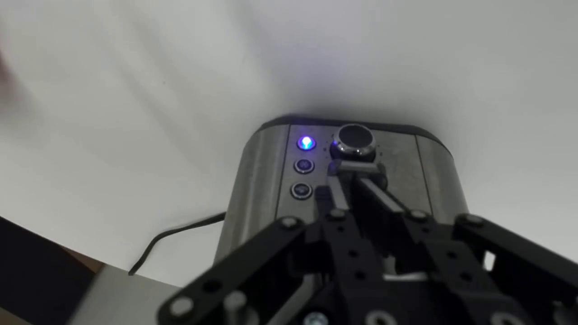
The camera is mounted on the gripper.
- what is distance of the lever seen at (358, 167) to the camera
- about 18 cm
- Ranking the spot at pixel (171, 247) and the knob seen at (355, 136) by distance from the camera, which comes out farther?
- the spot at pixel (171, 247)
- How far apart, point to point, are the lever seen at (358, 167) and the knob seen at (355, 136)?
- about 3 cm
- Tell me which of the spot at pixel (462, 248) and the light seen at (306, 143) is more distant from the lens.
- the light seen at (306, 143)
